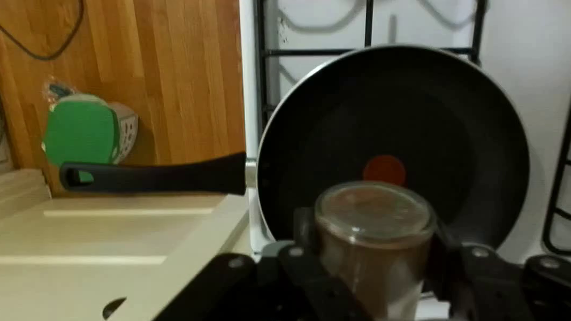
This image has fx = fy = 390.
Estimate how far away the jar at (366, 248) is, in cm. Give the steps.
True span ≈ 4.1 cm
Opposite edges: (318, 236), (426, 263)
Span in the image = √((426 − 318)² + (263 − 236)²) = 111 px
Distance = focal length × true span / span in the image = 390 × 4.1 / 111 = 14.4 cm
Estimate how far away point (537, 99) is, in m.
0.42
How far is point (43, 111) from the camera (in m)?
1.57
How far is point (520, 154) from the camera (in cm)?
36.6
